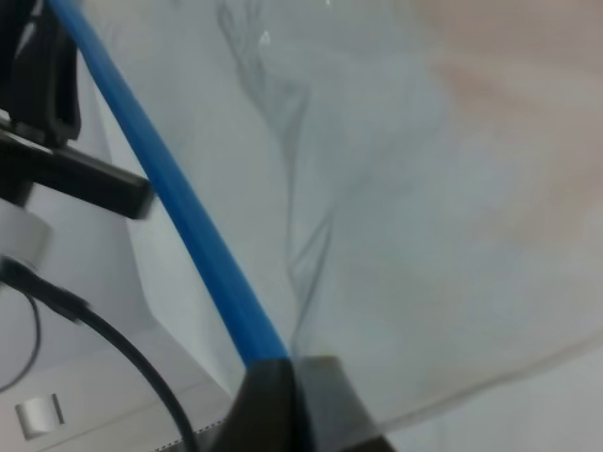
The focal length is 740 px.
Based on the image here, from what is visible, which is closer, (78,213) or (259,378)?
(259,378)

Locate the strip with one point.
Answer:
(172, 198)

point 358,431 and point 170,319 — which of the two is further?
point 170,319

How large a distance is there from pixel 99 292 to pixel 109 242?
0.210 ft

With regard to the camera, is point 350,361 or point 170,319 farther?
point 170,319

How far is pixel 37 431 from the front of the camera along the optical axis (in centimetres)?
124.3

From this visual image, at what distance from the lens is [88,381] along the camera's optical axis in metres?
1.25

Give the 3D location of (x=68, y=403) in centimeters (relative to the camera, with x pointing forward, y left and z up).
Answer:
(125.1, 39.5, -30.1)

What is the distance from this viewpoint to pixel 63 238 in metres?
0.77

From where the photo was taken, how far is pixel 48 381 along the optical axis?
1.22 meters

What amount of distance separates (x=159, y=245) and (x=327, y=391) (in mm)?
582

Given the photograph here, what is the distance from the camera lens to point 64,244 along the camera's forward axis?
0.77 meters

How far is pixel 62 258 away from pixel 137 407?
604mm

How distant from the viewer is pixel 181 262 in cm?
61.6

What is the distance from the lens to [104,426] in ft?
4.25

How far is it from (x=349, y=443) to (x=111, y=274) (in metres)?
0.76

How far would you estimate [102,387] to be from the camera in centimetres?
126.7

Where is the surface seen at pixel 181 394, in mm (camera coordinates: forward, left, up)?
(1288, 208, -294)
